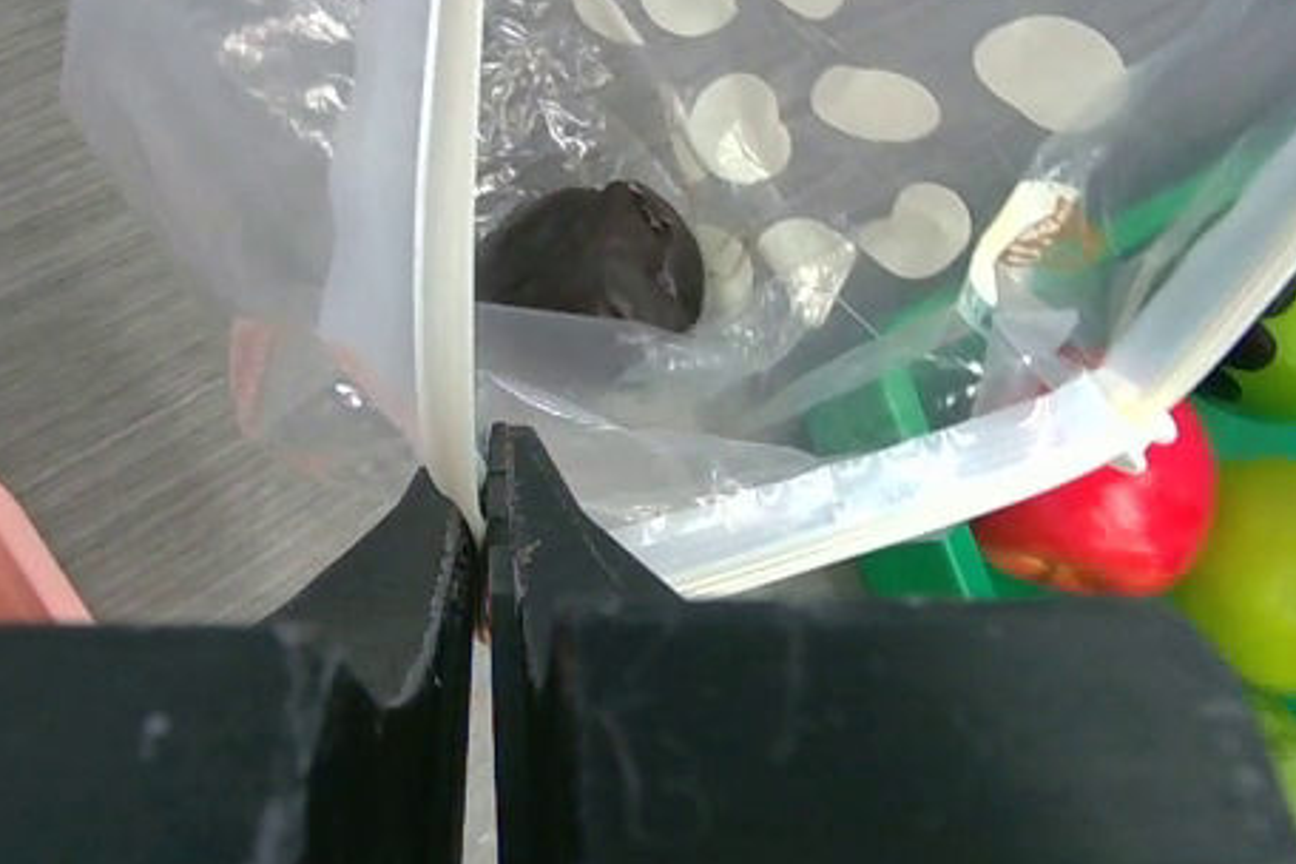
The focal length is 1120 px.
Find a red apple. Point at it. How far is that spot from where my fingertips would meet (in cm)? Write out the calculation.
Where the fingertips would meet: pixel (491, 444), depth: about 14.9 cm
Red apple: pixel (1118, 530), depth: about 32.0 cm
Ahead = object depth - fingertip depth = 32.0 - 14.9 = 17.1 cm
Right of the fingertips: about 17.7 cm
Down from the fingertips: about 4.6 cm
Distance = sqrt(ahead^2 + right^2 + down^2) = sqrt(17.1^2 + 17.7^2 + 4.6^2) = 25.0 cm
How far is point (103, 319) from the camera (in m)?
0.288
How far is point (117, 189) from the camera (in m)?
0.295
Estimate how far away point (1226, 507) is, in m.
0.351
